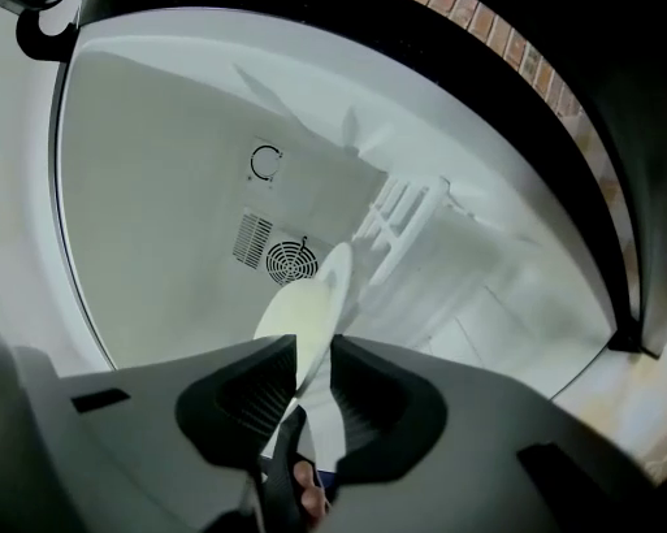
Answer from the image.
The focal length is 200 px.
Q: Please tell me the depth of the spot at pixel (376, 198) as seen from the camera. (in meters) Round it.
A: 0.24 m
Q: how far away is the spot at pixel (425, 336) from the camera in this shot
(in meters) Round it.
A: 0.33 m
Q: the spot at pixel (493, 239) further from lens than the spot at pixel (154, 222)
(Y/N)
A: N
